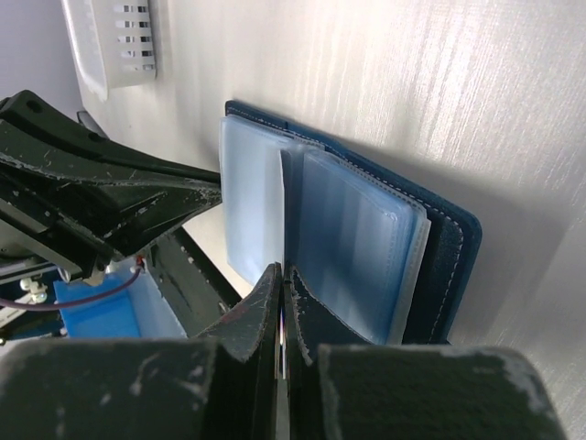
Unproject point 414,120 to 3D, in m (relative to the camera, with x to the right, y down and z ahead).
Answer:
(0.038, -0.032, 0.113)

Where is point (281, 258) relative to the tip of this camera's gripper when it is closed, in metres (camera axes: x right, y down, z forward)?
(-0.002, -0.002, 0.033)

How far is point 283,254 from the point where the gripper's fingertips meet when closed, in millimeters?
31

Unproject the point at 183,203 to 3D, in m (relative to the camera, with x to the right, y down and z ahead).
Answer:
(-0.069, -0.012, 0.227)

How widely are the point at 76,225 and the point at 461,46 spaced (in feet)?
0.69

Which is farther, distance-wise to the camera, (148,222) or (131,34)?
(131,34)

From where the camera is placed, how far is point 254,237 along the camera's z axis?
0.20 meters

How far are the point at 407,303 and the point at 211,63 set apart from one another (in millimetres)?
173

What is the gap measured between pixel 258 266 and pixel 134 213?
0.287ft

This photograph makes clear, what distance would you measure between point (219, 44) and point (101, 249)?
0.14 m

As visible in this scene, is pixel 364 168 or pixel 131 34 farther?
pixel 131 34

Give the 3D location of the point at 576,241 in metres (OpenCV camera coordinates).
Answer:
(0.068, 0.004, 0.086)

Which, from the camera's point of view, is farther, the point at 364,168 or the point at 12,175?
the point at 12,175

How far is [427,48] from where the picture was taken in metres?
0.10

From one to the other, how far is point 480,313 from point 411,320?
2.7cm

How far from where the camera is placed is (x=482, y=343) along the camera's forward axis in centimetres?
11.3

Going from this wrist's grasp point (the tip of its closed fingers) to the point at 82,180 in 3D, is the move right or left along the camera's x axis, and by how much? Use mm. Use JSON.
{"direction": "left", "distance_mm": 107}

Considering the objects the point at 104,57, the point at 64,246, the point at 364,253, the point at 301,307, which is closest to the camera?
the point at 301,307

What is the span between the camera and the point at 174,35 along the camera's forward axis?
24.2cm

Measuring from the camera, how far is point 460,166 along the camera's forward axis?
10.5 centimetres

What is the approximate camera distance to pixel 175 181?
211 mm

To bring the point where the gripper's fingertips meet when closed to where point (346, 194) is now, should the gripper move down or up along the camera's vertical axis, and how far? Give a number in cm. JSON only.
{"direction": "up", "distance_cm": 3.1}

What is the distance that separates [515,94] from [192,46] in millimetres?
196

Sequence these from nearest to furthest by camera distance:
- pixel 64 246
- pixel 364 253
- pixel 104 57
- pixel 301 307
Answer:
pixel 301 307 < pixel 364 253 < pixel 64 246 < pixel 104 57

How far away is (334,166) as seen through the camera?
0.14 metres

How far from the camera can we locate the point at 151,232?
23.0cm

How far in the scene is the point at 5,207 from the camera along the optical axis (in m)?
0.18
